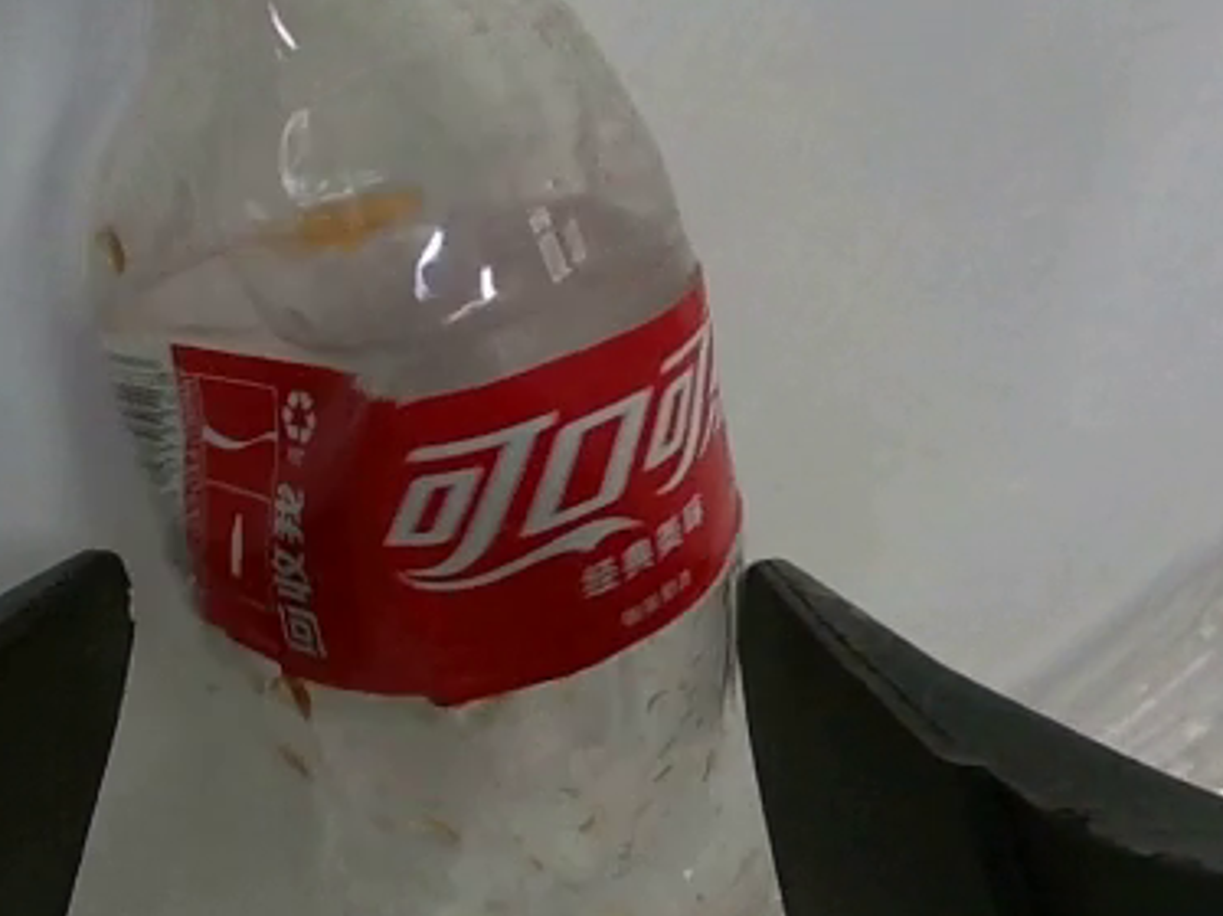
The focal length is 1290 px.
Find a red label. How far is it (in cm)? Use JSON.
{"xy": [465, 544], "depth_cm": 10.9}
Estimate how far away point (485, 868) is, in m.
0.139
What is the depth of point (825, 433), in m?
0.189
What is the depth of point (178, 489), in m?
0.128
